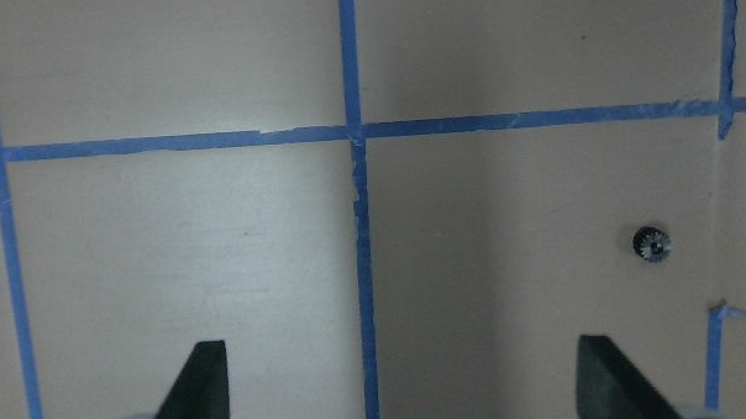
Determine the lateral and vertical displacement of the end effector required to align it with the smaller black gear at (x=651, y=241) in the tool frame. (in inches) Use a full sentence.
Aligning the claw with the smaller black gear at (x=651, y=241) in the end effector's frame takes 7.2 in right and 1.3 in down.
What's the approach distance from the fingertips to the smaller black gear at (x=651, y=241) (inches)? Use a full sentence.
The forward distance from the fingertips along the gripper's axis to the smaller black gear at (x=651, y=241) is 8.6 in.
